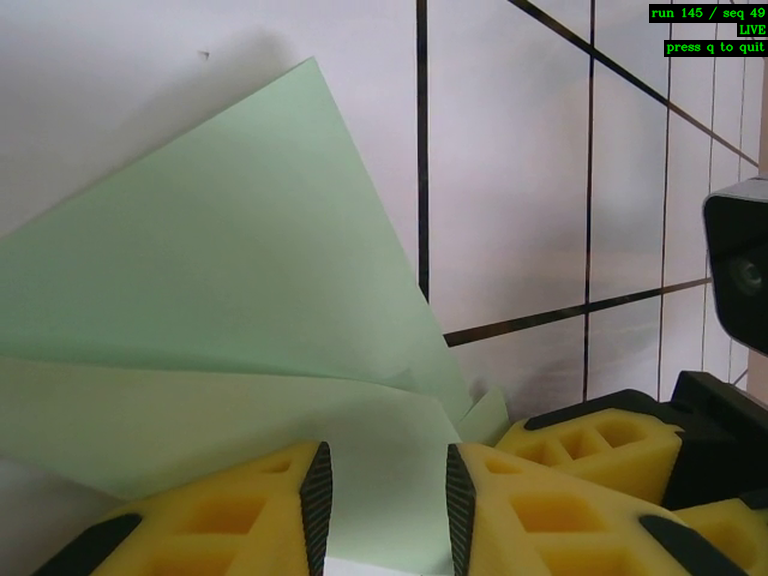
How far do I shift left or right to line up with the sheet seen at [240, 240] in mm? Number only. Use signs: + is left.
27
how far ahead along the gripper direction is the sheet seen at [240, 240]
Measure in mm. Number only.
12
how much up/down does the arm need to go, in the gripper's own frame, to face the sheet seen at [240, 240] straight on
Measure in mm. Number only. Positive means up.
42
